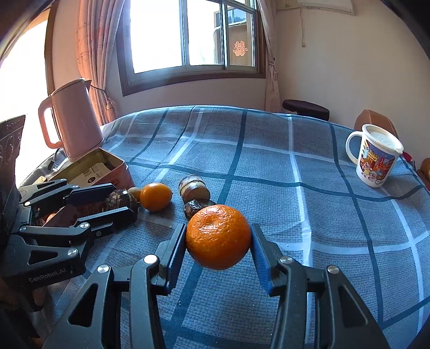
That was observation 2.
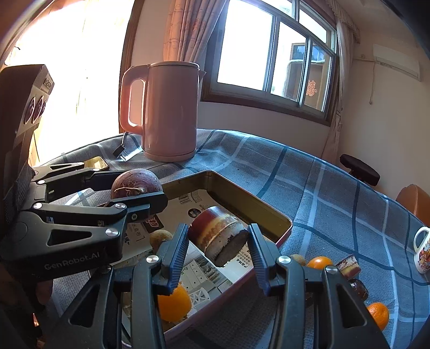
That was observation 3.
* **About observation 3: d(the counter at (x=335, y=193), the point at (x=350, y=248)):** 5.4 in
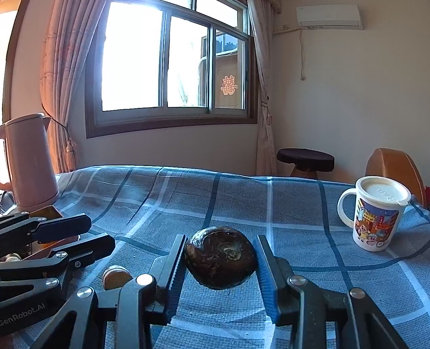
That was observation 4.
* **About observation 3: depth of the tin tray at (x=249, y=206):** 8.5 in
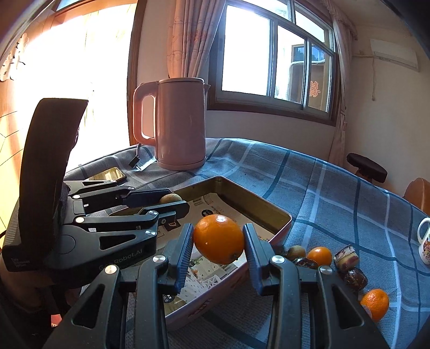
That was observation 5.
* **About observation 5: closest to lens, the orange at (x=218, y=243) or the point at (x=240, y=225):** the orange at (x=218, y=243)
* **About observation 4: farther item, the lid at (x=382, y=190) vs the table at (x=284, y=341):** the lid
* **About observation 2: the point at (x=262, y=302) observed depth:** 4.4 in
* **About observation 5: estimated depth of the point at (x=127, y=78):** 30.3 in
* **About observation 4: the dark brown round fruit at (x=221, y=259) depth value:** 3.8 in
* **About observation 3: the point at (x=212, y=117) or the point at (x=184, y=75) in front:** the point at (x=184, y=75)
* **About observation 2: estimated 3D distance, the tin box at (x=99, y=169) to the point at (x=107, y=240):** 7.8 in
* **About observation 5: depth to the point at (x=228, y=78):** 43.6 in
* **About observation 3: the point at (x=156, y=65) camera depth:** 10.3 in
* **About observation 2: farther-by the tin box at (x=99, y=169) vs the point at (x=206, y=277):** 5.9 in
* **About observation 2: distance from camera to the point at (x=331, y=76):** 55.2 in
